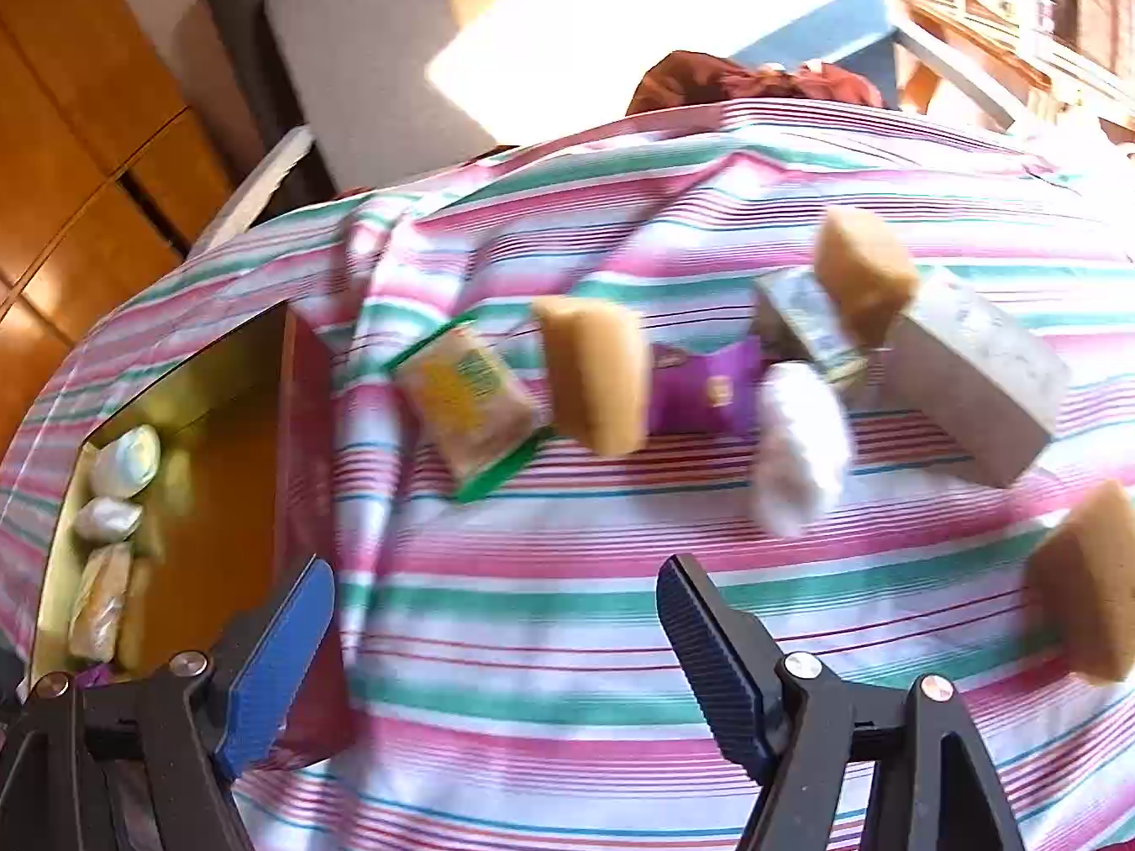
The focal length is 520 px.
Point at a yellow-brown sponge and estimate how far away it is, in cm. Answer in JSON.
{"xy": [596, 348], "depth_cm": 18.6}
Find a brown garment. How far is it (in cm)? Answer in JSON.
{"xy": [684, 78], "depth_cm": 47.7}
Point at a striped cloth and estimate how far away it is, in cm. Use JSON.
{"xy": [535, 769], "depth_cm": 16.9}
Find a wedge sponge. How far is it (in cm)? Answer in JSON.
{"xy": [862, 264], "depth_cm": 19.2}
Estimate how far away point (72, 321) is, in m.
0.831
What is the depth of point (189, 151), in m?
1.085
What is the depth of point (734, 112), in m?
0.321
